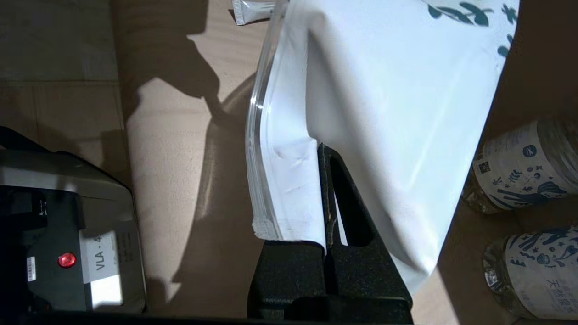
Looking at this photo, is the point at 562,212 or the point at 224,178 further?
the point at 562,212

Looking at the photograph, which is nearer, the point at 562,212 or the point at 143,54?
the point at 143,54

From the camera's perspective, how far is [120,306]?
1.855 ft

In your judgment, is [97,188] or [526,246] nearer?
[526,246]

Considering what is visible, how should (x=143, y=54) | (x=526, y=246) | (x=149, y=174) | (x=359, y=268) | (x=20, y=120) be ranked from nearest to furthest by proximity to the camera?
1. (x=359, y=268)
2. (x=149, y=174)
3. (x=143, y=54)
4. (x=526, y=246)
5. (x=20, y=120)

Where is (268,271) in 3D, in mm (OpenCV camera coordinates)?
(-5, 26, 72)

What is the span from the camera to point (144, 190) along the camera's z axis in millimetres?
188

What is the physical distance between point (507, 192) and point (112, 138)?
954 mm

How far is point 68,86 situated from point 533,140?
111.8cm

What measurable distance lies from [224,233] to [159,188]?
4.9cm

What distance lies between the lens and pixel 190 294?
0.166 meters

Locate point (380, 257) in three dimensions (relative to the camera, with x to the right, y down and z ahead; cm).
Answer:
(2.3, 2.4, 7.4)

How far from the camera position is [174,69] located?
0.214 meters

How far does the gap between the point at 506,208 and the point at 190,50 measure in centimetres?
30.9

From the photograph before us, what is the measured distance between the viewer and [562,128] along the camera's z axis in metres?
0.225

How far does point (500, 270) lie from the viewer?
25.2 centimetres

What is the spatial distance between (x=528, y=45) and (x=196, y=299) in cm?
38.3

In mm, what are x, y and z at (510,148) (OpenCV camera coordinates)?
(190, -12, 252)

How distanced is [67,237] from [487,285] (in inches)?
26.69

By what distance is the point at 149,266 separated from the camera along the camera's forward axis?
0.175 m

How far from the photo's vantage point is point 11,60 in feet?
2.892

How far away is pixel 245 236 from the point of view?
0.189 meters

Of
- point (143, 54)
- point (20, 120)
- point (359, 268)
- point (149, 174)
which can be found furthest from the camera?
point (20, 120)
